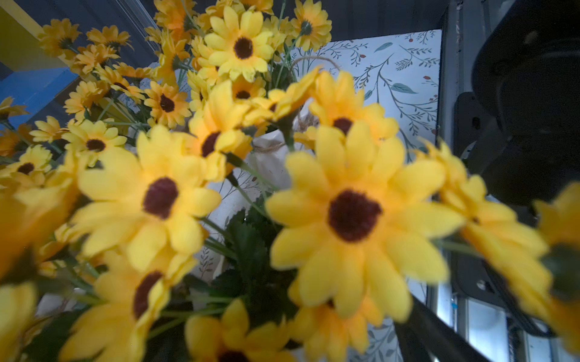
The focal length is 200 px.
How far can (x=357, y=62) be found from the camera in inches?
12.37

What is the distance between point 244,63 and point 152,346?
138mm

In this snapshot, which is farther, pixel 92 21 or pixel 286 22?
pixel 92 21

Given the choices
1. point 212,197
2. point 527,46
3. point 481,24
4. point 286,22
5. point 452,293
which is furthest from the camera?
point 481,24

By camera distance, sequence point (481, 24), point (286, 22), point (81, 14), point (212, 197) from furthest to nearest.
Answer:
1. point (81, 14)
2. point (481, 24)
3. point (286, 22)
4. point (212, 197)

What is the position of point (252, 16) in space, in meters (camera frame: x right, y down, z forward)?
(-0.023, -0.096, 0.126)

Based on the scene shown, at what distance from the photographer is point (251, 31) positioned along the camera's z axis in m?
0.128

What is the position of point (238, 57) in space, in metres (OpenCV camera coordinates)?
(-0.033, -0.074, 0.130)

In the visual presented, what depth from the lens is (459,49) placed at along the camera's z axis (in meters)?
0.270

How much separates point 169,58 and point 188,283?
0.147 m

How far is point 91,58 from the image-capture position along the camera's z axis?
18.9 centimetres

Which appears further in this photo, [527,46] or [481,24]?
[481,24]

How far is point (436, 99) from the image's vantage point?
23.8cm

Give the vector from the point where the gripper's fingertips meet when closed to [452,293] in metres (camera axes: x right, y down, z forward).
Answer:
(0.121, 0.028, 0.055)

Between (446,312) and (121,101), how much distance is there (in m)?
0.324

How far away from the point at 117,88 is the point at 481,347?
13.47 inches

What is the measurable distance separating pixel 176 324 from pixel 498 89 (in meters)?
0.178

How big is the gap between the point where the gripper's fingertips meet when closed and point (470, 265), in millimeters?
144

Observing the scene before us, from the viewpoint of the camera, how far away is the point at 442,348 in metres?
0.062

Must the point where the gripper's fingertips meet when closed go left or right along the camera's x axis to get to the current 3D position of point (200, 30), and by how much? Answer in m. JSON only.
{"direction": "left", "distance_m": 0.072}

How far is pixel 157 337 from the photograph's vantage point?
0.238 ft

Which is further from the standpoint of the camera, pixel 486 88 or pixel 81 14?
pixel 81 14

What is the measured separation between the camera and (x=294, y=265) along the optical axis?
0.053 metres

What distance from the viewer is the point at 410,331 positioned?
81 mm

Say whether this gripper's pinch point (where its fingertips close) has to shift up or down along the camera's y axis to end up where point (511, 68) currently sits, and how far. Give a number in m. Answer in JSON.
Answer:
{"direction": "up", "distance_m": 0.101}

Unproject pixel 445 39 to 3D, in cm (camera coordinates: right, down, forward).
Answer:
(21.9, -18.7, 28.7)

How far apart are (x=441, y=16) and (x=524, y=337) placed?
427mm
